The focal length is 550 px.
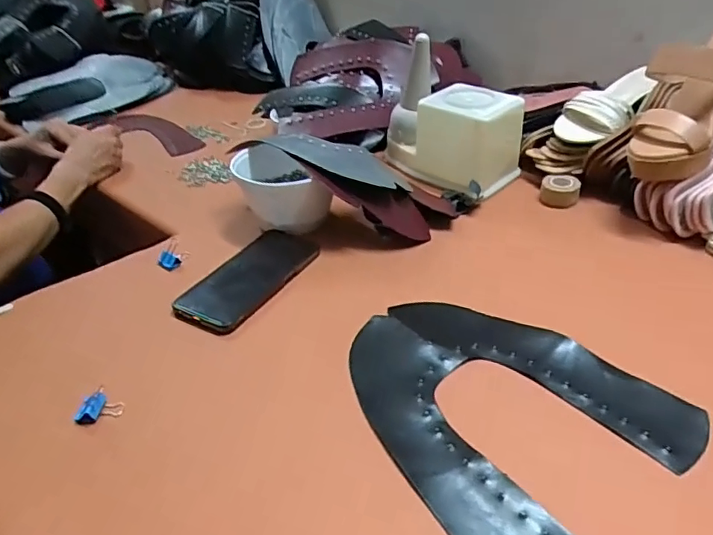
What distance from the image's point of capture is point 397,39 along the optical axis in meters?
0.92

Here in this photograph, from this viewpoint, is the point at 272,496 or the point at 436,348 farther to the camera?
the point at 272,496

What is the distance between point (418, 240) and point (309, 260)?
0.13m

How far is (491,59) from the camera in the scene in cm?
107.9

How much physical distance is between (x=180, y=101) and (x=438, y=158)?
0.80 m

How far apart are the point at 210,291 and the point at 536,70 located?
0.78 meters

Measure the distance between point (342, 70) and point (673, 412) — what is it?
2.440ft

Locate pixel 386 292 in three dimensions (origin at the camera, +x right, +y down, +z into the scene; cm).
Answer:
(3.4, 2.8, 61.4)

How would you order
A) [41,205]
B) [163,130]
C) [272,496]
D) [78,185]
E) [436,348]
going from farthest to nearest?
[163,130]
[78,185]
[41,205]
[272,496]
[436,348]

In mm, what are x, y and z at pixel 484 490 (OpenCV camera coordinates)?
(90, 157, 383)

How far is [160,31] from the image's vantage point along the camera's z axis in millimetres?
1320

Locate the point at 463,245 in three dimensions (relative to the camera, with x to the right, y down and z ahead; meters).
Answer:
(0.129, -0.026, 0.656)

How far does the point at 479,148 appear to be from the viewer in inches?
27.15

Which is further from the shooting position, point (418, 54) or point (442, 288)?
point (418, 54)

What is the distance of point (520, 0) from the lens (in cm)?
104.3

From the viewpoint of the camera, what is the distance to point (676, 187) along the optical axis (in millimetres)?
616

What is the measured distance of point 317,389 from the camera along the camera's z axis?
0.60 meters

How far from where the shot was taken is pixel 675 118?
61.1cm

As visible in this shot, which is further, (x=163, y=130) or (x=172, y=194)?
(x=163, y=130)

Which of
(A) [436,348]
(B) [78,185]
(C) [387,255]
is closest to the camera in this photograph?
(A) [436,348]

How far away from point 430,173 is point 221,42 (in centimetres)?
75.8

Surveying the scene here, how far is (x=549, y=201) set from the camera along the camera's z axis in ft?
2.33

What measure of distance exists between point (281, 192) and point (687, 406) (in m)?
0.47
